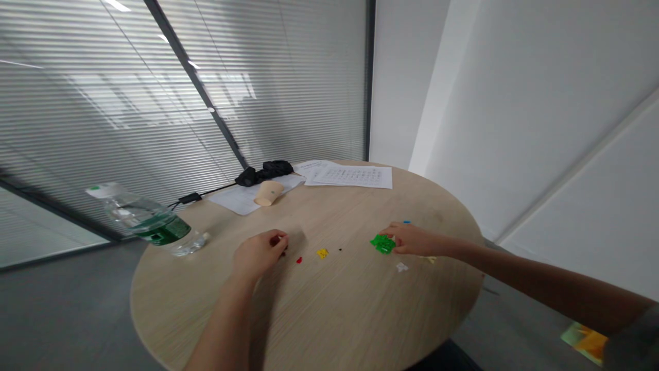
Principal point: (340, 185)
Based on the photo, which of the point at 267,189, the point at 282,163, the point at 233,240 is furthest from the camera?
the point at 282,163

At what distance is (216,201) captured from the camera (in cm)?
54.8

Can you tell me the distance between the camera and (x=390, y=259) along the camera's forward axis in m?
0.327

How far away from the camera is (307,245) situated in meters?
0.372

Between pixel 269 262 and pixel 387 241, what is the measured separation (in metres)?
0.237

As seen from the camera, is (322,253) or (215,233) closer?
(322,253)

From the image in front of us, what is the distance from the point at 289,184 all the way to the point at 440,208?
51.2 centimetres

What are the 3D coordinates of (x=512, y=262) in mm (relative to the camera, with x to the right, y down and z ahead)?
(222, 132, 213)

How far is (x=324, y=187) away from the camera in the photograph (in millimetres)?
602

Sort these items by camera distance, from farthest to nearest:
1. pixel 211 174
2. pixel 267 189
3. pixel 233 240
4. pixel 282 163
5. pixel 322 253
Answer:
pixel 211 174, pixel 282 163, pixel 267 189, pixel 233 240, pixel 322 253

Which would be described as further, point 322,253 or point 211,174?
point 211,174

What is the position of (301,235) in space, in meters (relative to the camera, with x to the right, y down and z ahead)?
(-0.096, 0.160, 0.398)

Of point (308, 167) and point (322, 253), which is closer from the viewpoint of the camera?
point (322, 253)

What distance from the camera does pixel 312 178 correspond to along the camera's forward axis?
26.51 inches

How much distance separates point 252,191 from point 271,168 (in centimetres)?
14.1

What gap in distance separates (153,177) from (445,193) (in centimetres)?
178.2

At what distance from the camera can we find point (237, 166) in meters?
1.309

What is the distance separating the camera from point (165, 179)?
45.90 inches

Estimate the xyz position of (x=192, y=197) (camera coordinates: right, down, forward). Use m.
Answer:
(-0.484, 0.047, 0.534)

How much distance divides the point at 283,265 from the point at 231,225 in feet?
0.722

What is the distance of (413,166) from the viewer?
1.191 meters

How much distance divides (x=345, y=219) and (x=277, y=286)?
22.8 centimetres

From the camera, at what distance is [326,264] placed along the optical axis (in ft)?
1.062
